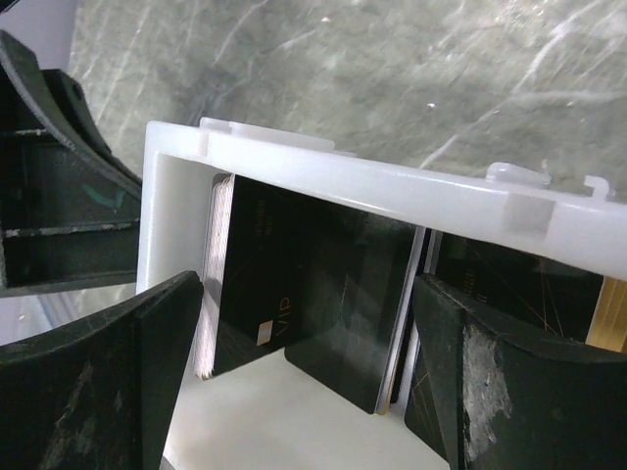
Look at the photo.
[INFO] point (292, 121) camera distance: 19.5 cm.
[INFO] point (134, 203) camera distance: 16.0 cm.
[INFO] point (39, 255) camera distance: 15.0 cm.
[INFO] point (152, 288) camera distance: 12.2 cm.
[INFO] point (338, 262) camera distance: 15.9 cm.
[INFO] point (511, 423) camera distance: 7.2 cm.
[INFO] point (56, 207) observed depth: 15.4 cm.
